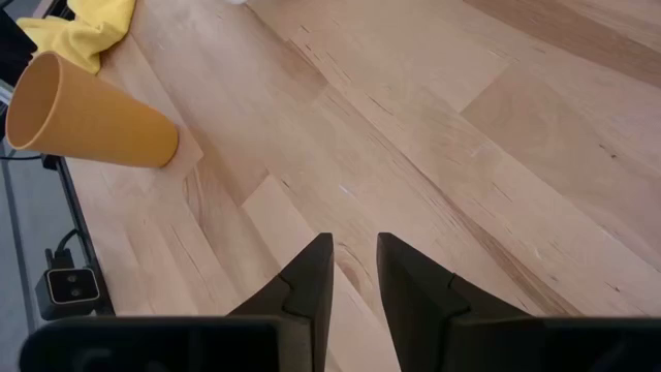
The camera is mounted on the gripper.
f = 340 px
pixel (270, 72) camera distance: 33 centimeters
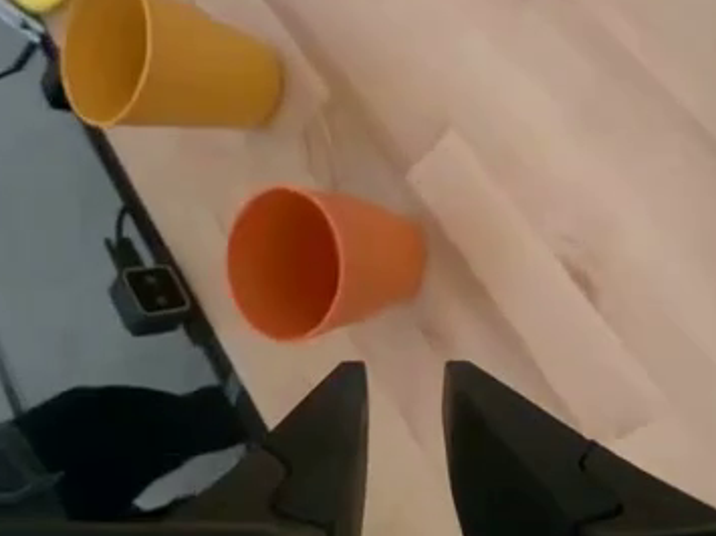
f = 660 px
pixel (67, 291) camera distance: 212 centimeters
